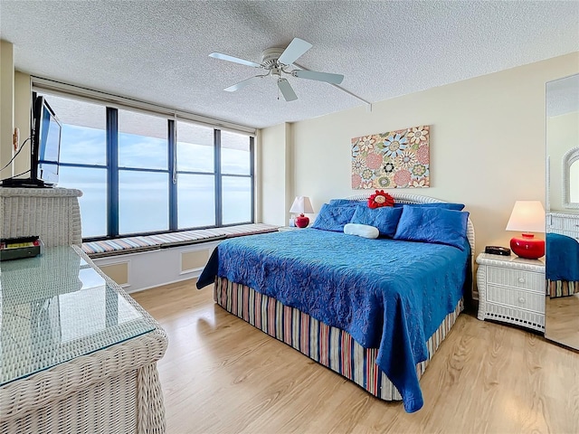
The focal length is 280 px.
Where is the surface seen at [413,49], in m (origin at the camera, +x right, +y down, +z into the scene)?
(1.08, -1.45, 2.39)

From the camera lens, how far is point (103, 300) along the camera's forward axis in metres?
0.76

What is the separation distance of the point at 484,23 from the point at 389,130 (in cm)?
169

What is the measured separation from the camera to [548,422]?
1.43 metres

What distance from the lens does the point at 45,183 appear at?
1.74m

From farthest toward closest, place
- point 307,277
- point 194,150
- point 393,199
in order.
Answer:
point 194,150 → point 393,199 → point 307,277

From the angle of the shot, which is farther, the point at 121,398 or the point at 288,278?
the point at 288,278

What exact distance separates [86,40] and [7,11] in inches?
17.8

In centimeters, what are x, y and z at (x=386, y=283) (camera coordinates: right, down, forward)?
(56, 38, 158)

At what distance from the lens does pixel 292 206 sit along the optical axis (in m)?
4.58

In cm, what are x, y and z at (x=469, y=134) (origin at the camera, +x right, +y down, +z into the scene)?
(198, -91, 305)

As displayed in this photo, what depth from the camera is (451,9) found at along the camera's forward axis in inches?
74.5

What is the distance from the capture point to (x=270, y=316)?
2.35m

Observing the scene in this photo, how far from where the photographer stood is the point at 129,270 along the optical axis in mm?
3340

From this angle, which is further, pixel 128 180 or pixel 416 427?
pixel 128 180

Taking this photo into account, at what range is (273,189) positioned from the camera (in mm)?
5242

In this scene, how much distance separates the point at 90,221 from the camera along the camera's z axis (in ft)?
11.8

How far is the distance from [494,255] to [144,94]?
4.36m

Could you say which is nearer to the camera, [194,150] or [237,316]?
[237,316]

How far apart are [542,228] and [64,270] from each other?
10.9 feet

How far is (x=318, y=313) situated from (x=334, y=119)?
3312 mm

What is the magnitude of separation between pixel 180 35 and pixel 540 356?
3.65 m

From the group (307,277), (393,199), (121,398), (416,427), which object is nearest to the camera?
(121,398)
